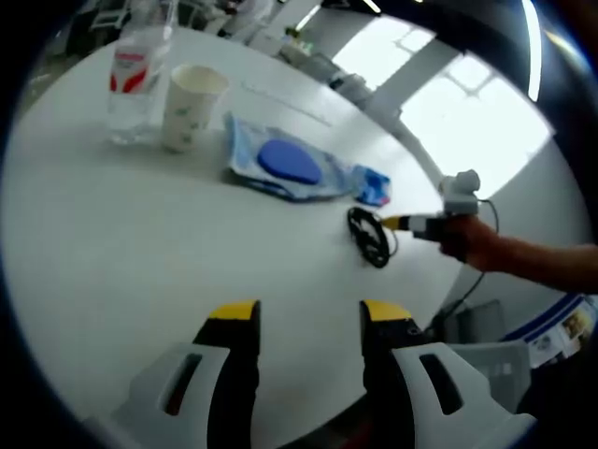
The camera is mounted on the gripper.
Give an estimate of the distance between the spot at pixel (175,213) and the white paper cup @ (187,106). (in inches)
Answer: Looks like 3.8 in.
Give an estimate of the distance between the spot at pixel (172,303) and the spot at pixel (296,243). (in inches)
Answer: Looks like 5.5 in.
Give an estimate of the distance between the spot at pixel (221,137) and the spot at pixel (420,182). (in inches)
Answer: Looks like 46.7 in.
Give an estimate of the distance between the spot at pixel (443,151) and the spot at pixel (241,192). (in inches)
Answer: Looks like 103.7 in.
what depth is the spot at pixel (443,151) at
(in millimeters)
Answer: The spot at pixel (443,151) sits about 1956 mm away.
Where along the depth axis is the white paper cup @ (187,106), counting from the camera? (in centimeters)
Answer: The depth is 12.8 cm.
